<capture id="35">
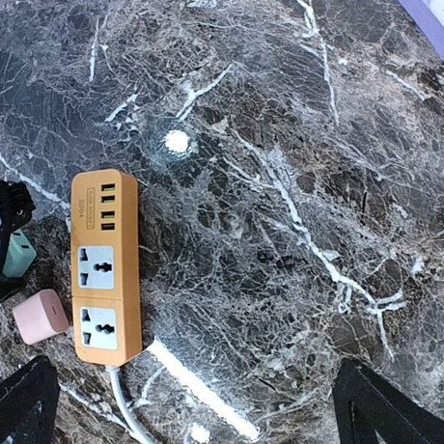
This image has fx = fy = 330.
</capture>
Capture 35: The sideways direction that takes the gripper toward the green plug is left.
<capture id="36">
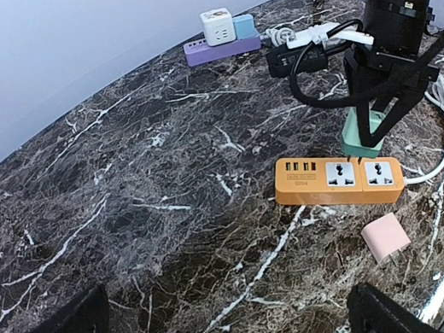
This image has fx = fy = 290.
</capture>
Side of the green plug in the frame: right.
